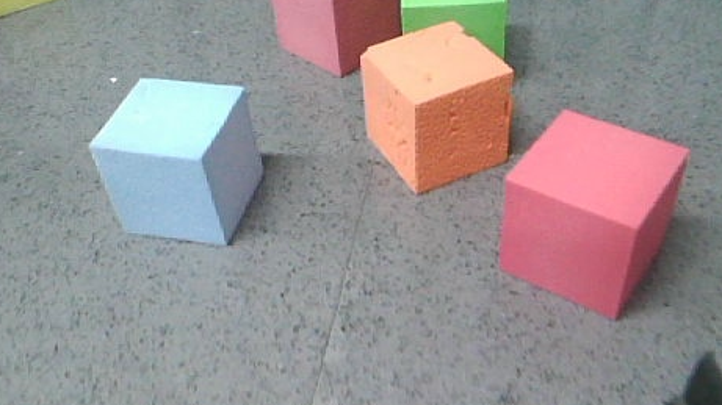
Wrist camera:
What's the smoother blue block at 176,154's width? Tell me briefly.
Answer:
About 9.2 centimeters across.
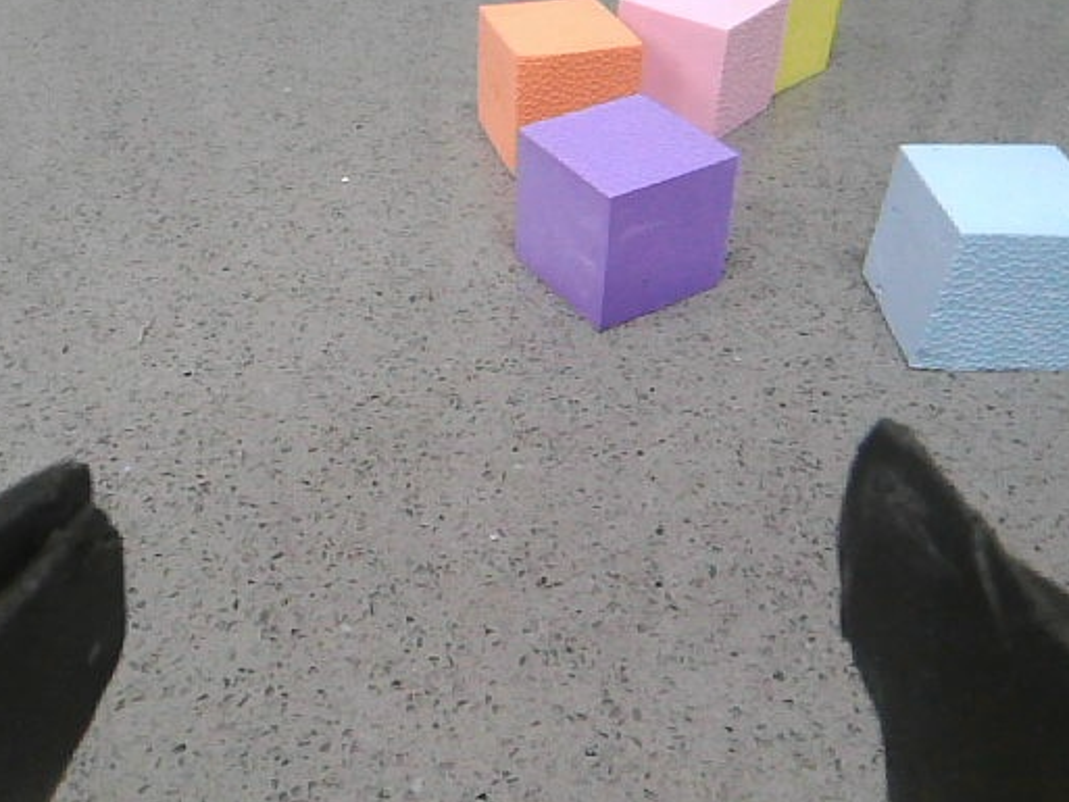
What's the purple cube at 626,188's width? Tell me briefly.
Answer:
About 8.2 centimeters across.
